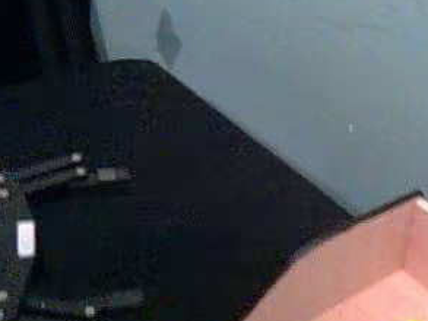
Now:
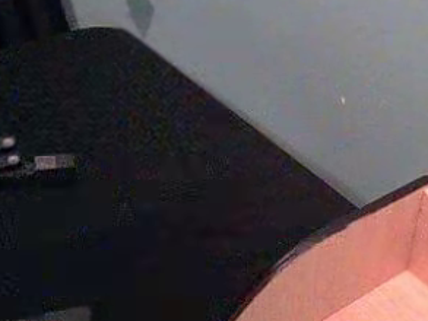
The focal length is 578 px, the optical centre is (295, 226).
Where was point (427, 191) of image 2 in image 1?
[417, 203]
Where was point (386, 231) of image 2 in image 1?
[383, 234]
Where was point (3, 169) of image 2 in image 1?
[73, 179]
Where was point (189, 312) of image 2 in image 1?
[212, 309]
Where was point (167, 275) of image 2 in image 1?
[193, 277]
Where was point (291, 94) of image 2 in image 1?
[304, 122]
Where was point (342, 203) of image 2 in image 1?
[348, 219]
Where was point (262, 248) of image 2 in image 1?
[276, 256]
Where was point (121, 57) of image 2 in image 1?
[150, 86]
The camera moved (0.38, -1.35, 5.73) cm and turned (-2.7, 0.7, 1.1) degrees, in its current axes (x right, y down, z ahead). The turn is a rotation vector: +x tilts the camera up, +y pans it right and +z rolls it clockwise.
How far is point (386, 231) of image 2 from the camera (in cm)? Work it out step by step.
Same point in image 1: (383, 234)
Lens distortion: small
With the camera's turn undone = (383, 234) rotated by (2.7, -0.7, -1.1) degrees = (376, 205)
Parallax in y = 205 - 231 = -26 px
Pixels from centre = 205 - 226 = -21 px
Depth = (focal length × move down - pixels from centre × move ahead) / parallax = (578 × (-1.35) - (-21) × 5.73) / (-26) = (-780.3 - (-120.33)) / (-26) = -659.97 / (-26) = 25.4 cm
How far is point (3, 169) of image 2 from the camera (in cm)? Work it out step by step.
Same point in image 1: (73, 179)
Lens distortion: small
With the camera's turn undone = (73, 179) rotated by (2.7, -0.7, -1.1) degrees = (63, 156)
Parallax in x = 63 - 3 = 60 px
Pixels from centre = 63 - 295 = -232 px
Depth = (focal length × move right - pixels from centre × move ahead) / parallax = (578 × 0.38 - (-232) × 5.73) / 60 = (219.64 - (-1329.36)) / 60 = 1549 / 60 = 25.8 cm
